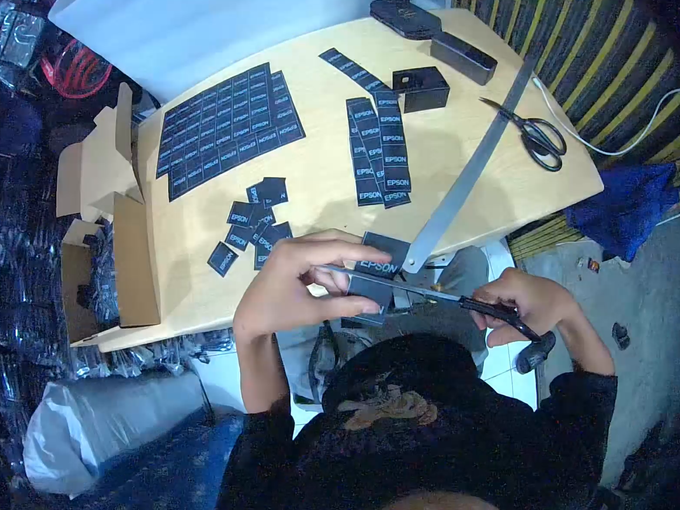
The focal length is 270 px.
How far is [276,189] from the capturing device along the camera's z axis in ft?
1.340

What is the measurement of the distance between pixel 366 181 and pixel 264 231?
6.78 inches

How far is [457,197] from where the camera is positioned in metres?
0.363

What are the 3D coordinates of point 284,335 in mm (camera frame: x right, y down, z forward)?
(-140, 205, 649)

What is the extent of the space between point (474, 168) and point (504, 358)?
3.423 feet

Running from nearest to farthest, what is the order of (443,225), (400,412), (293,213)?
(400,412)
(443,225)
(293,213)

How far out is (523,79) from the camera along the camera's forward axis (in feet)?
1.228

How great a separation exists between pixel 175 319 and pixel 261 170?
31.0cm

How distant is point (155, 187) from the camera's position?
0.459 meters

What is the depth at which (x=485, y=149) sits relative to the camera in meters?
0.366

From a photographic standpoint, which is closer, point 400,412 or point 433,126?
point 400,412

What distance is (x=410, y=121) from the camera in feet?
1.285

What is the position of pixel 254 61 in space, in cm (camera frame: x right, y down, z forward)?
(-18.9, -45.5, 47.6)

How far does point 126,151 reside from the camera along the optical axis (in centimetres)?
42.0

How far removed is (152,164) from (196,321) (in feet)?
1.244

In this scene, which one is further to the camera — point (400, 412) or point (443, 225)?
point (443, 225)

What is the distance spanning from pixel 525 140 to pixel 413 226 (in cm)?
27.7

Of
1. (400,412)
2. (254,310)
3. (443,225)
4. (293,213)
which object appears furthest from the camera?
(293,213)

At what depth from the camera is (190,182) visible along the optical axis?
0.441 meters

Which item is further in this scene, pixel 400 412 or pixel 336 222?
pixel 336 222

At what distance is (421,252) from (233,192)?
319mm

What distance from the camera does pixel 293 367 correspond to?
571 millimetres

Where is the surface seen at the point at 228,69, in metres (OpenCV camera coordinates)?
(-0.256, -0.451, 0.487)
